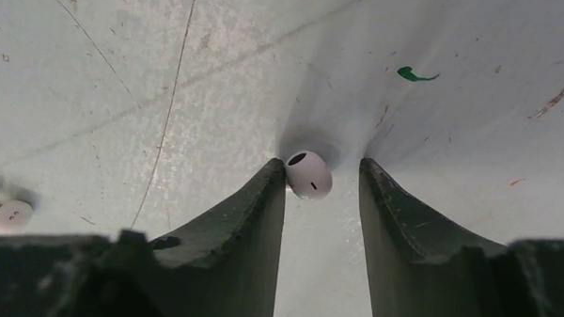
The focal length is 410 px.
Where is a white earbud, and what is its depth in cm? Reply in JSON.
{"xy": [309, 174], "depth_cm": 14.6}
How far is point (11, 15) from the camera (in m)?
0.121
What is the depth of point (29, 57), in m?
0.130
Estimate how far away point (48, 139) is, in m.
0.153
